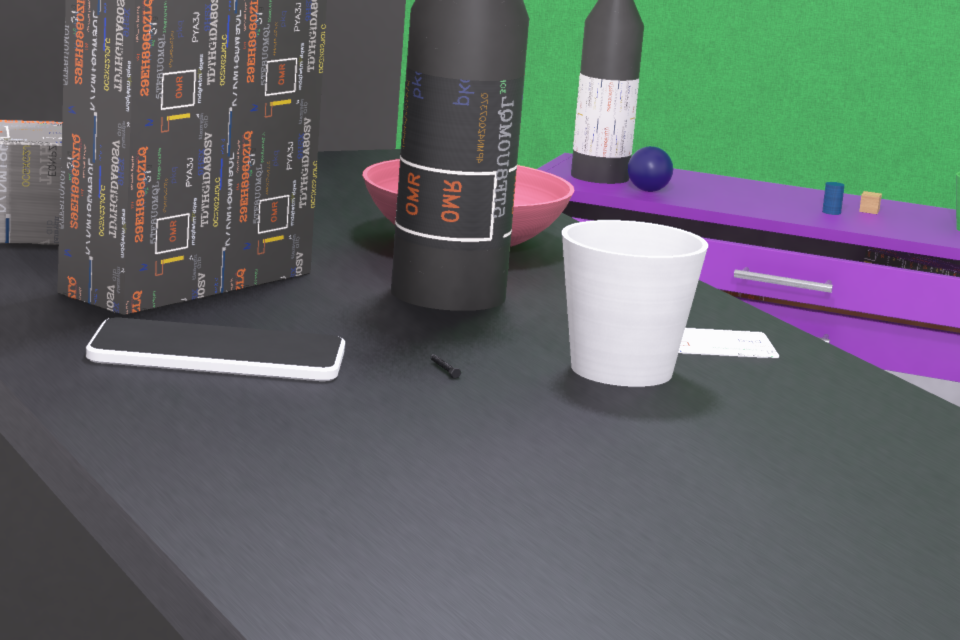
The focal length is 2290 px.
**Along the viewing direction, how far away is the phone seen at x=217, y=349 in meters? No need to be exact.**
1.3 meters

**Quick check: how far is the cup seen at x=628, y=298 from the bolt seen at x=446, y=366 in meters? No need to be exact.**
0.1 meters

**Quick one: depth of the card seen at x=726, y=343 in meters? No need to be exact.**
1.4 meters

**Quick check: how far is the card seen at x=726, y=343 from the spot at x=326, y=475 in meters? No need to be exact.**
0.4 meters

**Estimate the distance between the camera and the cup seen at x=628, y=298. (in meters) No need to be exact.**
1.3 meters

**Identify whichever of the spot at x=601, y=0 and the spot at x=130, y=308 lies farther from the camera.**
the spot at x=601, y=0

